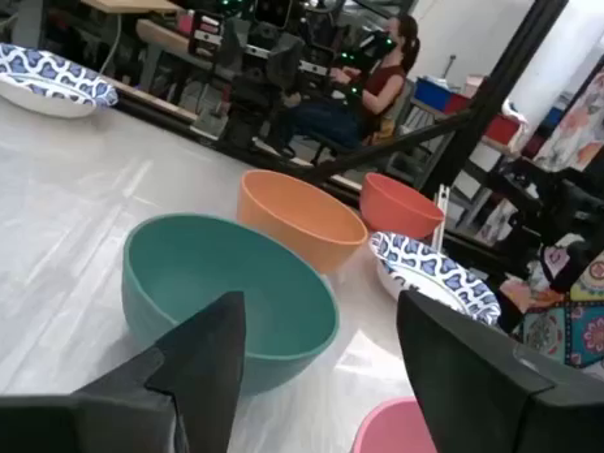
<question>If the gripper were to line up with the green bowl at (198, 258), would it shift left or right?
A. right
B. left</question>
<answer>B</answer>
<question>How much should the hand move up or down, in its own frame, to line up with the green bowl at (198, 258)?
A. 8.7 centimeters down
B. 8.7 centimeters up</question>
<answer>A</answer>
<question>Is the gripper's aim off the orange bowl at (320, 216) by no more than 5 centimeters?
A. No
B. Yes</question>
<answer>A</answer>
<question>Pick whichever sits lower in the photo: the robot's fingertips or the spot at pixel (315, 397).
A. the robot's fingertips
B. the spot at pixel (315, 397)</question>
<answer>B</answer>
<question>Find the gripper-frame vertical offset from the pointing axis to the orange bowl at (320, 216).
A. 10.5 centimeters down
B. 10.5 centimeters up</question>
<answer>A</answer>
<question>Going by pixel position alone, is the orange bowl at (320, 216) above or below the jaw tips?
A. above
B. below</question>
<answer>A</answer>
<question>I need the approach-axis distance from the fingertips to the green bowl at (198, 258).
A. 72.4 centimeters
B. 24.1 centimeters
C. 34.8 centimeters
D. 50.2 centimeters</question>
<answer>B</answer>
